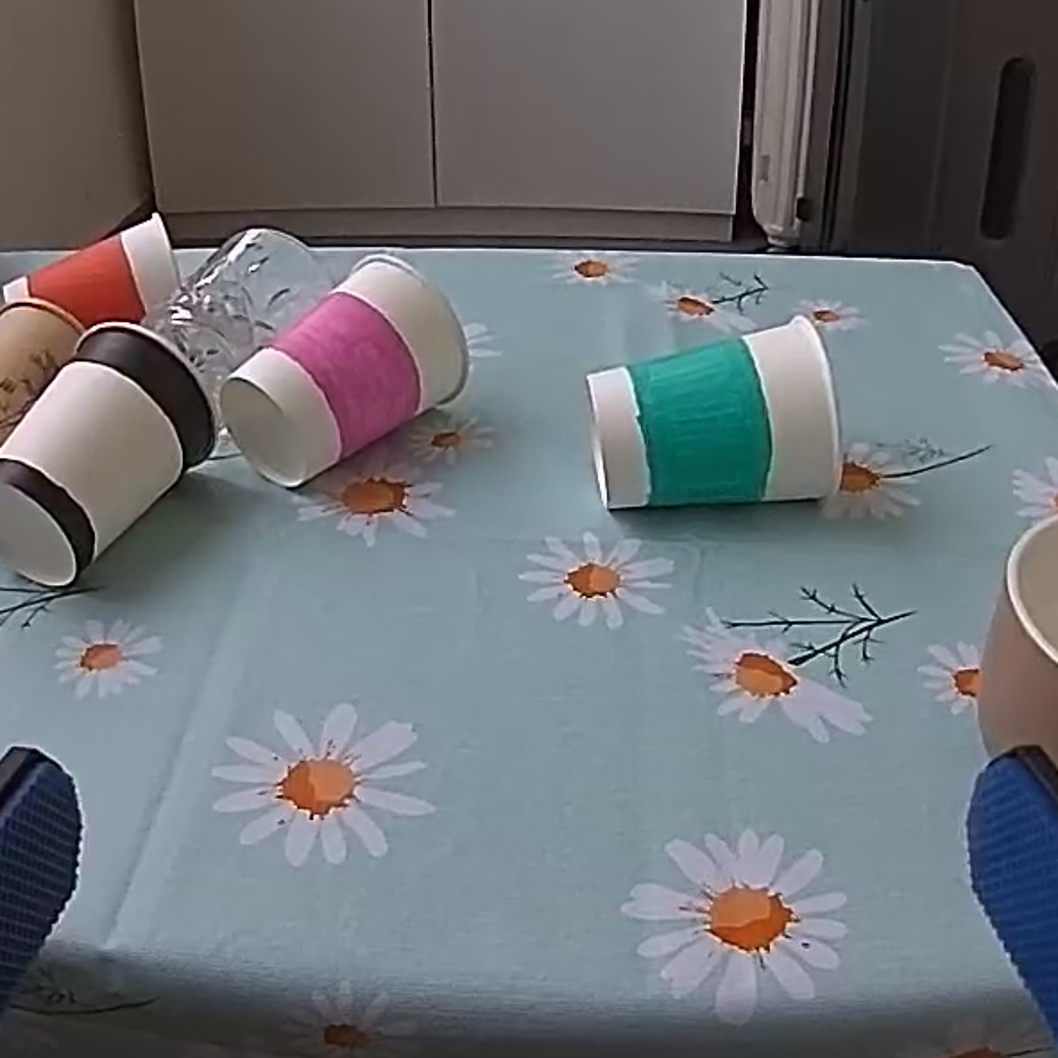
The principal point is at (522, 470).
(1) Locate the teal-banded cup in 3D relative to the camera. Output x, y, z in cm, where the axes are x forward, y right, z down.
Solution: [40.4, 7.7, -1.4]
